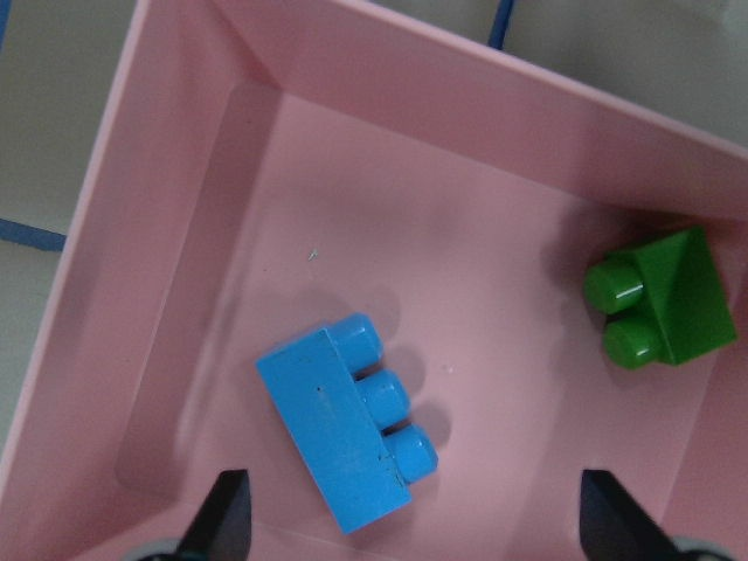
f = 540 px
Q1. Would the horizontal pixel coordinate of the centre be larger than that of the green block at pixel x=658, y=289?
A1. no

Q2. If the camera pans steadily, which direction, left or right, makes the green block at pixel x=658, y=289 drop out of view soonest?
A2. left

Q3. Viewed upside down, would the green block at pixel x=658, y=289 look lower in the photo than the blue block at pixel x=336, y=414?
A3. yes

